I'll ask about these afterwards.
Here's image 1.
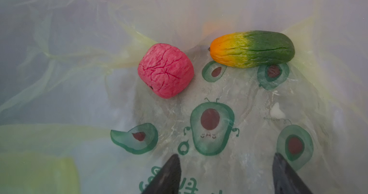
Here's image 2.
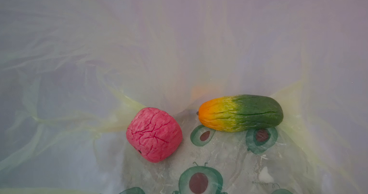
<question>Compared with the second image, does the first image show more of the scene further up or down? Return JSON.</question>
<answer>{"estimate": "down"}</answer>
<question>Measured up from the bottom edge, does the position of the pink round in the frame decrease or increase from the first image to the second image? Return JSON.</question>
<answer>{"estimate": "decrease"}</answer>
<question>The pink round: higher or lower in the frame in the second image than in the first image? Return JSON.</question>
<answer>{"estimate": "lower"}</answer>
